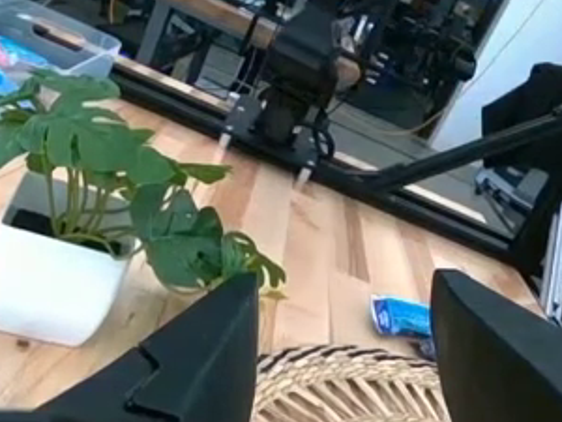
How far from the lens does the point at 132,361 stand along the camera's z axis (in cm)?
7.2

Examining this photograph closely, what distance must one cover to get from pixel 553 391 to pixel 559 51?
187.22 inches

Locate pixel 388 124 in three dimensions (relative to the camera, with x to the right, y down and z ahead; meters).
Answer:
(0.664, -0.532, 3.713)

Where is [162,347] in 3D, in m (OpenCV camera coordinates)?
(-0.015, 0.017, 0.075)

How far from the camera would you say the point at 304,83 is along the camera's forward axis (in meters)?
0.717

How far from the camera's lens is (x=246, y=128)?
785 millimetres

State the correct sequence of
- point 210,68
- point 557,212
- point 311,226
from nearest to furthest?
point 311,226 < point 557,212 < point 210,68

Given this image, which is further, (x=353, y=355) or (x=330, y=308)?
(x=330, y=308)

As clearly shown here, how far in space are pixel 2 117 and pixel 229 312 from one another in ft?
0.801

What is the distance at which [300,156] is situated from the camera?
77.1 centimetres

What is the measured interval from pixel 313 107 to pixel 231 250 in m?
0.454

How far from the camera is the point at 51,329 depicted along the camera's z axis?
0.323m

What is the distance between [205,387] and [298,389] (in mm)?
304

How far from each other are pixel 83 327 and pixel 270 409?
0.110 meters

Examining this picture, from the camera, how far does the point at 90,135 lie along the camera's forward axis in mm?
275

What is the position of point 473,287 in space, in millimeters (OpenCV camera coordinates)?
(30, 12, 96)

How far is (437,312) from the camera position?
3.95 inches

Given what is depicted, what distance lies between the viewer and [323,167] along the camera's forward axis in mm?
772

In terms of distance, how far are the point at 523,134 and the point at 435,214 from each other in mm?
154

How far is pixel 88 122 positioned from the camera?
0.281 metres

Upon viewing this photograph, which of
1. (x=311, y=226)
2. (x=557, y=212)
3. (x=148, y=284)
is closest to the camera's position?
(x=148, y=284)

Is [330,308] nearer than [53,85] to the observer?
No

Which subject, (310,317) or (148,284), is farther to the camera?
(310,317)
